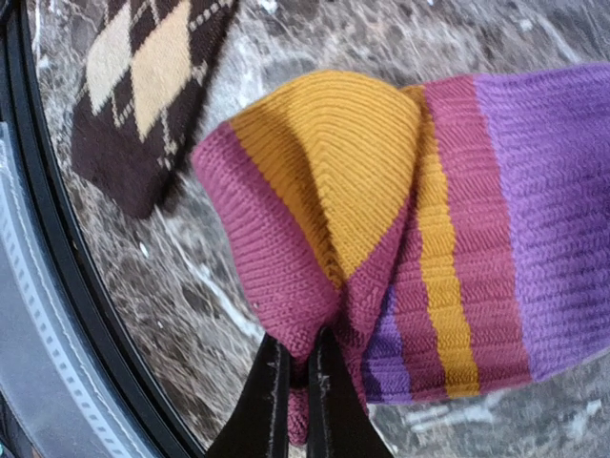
<question>Need to know if pixel (538, 240) is further from the camera than pixel (189, 28). Yes or no?</question>
<answer>no</answer>
<question>Estimate the distance between the camera and the fabric located at (380, 191). Tell me briefly.</question>
<answer>Roughly 7 centimetres from the viewpoint.</answer>
<question>Quick one: pixel (502, 61) or pixel (245, 311), which is farther out from the camera? Tell me briefly.</question>
<answer>That's pixel (245, 311).</answer>
<question>I want to know how far pixel (180, 310) is from the camera. Tell me briefly.</question>
<answer>13 centimetres.</answer>
<question>What is the depth value of pixel (80, 426)? Tell me briefly.</question>
<answer>Around 20 centimetres.</answer>
<question>What's the camera depth reading for pixel (482, 319)? Tell me briefly.</question>
<answer>I'd say 7 centimetres.</answer>
